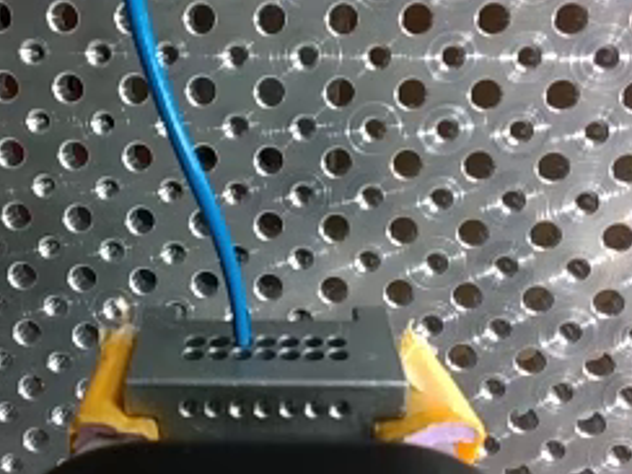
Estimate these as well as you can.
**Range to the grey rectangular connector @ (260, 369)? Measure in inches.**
4.2 inches or so.

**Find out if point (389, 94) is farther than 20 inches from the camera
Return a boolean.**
False

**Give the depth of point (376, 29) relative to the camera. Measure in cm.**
Estimated at 21.9 centimeters.

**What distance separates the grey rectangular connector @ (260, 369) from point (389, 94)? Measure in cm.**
About 13.4 centimeters, straight-line.

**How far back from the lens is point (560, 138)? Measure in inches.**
It's roughly 8.9 inches from the lens.

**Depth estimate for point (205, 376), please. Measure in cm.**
It's about 10.6 centimeters away.

